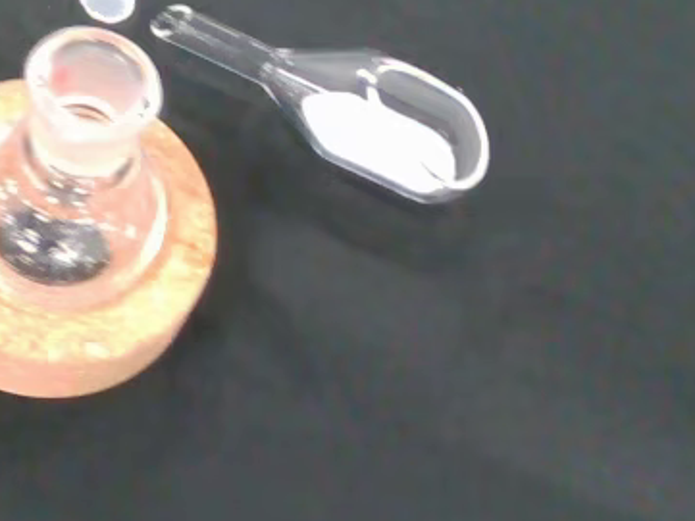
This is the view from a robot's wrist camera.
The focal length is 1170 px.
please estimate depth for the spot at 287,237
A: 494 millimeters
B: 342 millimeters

B: 342 millimeters

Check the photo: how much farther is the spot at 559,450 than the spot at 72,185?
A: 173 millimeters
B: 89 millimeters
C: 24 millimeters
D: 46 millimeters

B: 89 millimeters

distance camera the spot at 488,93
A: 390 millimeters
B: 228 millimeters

A: 390 millimeters

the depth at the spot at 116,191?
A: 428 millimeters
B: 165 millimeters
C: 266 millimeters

C: 266 millimeters

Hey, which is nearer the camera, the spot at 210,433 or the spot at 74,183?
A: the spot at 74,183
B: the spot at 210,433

A: the spot at 74,183

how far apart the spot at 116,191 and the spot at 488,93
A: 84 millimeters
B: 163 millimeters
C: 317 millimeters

B: 163 millimeters

